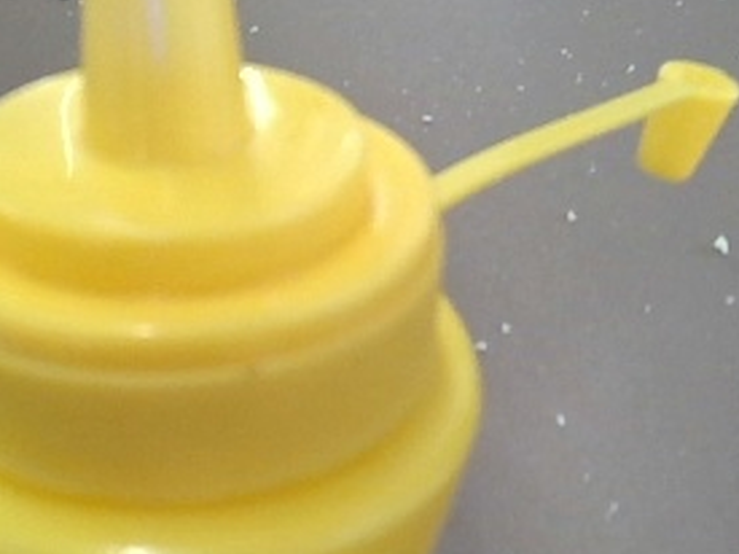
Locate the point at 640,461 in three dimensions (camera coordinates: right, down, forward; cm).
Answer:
(7.3, 5.0, 28.4)

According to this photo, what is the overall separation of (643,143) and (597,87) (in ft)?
0.123

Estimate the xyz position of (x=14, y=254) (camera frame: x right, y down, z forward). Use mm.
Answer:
(-21, -1, 59)

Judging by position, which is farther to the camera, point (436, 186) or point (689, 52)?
point (689, 52)

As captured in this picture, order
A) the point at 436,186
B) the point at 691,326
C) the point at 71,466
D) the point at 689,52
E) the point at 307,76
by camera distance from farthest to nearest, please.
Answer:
the point at 307,76 → the point at 689,52 → the point at 436,186 → the point at 691,326 → the point at 71,466

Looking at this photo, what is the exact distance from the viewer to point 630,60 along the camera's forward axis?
1.230ft

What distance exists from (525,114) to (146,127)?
31.8 cm

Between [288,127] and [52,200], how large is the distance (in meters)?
0.016

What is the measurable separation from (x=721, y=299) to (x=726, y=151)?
5.8 centimetres

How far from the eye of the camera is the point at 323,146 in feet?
0.219

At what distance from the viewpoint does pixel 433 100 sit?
1.254ft

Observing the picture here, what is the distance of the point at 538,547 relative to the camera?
0.275m

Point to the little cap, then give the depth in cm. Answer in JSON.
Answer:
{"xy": [683, 116], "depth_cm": 34.5}

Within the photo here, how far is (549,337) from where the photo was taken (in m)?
0.313

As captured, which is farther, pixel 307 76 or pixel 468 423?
pixel 307 76

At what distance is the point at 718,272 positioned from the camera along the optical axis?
1.037ft

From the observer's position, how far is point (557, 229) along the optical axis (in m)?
0.337

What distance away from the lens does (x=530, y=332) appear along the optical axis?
31.6 centimetres
